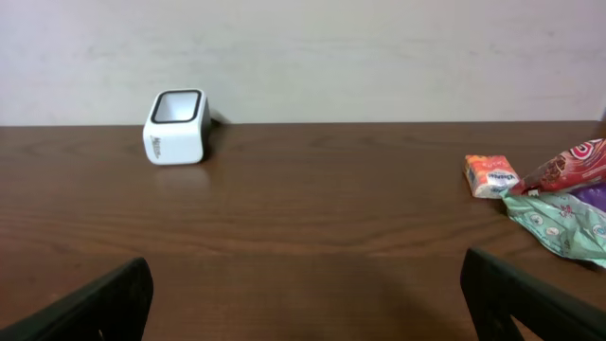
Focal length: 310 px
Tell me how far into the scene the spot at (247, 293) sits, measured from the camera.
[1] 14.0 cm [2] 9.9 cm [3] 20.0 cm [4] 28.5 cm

[4] 28.5 cm

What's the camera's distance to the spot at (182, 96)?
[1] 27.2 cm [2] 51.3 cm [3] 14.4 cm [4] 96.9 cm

[2] 51.3 cm

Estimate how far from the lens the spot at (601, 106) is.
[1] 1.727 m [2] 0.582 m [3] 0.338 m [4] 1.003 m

[2] 0.582 m

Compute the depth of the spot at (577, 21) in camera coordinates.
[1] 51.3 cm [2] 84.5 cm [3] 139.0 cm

[1] 51.3 cm

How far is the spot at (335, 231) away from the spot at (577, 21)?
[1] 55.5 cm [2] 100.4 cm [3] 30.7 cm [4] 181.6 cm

[1] 55.5 cm

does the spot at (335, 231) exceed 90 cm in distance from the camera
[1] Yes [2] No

[2] No

